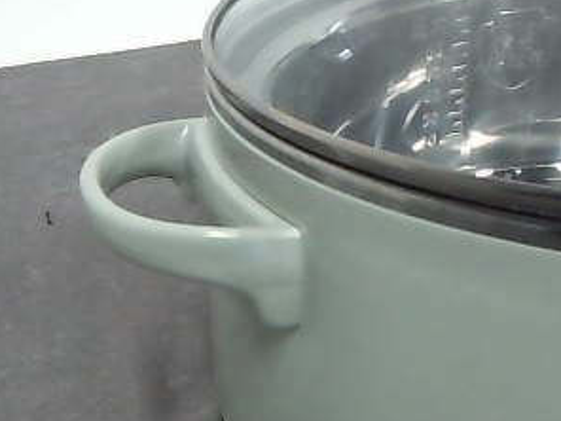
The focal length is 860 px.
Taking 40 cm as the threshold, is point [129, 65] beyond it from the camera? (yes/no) Yes
